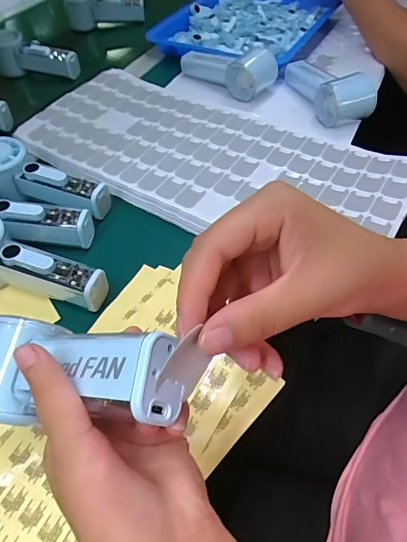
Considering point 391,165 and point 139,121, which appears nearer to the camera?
point 391,165

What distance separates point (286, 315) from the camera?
0.17m

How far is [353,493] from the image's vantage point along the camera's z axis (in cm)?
33.6

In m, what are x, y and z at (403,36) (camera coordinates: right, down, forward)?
(0.319, -0.376, 0.601)

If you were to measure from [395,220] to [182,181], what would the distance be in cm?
22.3

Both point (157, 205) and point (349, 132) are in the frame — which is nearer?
point (157, 205)

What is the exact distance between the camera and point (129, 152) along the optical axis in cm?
46.9

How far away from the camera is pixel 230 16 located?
2.398 feet

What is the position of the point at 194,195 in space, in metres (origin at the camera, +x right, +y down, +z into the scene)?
(-0.009, -0.083, 0.418)

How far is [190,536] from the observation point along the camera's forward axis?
165 mm

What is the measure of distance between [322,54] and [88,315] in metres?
0.58

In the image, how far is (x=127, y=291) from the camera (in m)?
0.37

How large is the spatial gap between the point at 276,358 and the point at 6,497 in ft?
0.70

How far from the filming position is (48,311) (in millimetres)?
356

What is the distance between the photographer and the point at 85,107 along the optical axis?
0.54m

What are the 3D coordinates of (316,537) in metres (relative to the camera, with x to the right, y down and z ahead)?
(0.103, 0.242, 0.361)

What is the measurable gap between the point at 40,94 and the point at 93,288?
53.8 cm

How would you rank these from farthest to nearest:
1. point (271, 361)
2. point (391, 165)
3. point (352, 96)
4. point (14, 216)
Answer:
point (352, 96)
point (391, 165)
point (14, 216)
point (271, 361)

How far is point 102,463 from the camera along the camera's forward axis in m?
0.17

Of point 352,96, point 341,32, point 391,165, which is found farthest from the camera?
point 341,32

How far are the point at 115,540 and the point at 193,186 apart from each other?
33.9 centimetres

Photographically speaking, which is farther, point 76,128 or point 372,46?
point 372,46

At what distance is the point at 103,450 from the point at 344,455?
0.30 meters
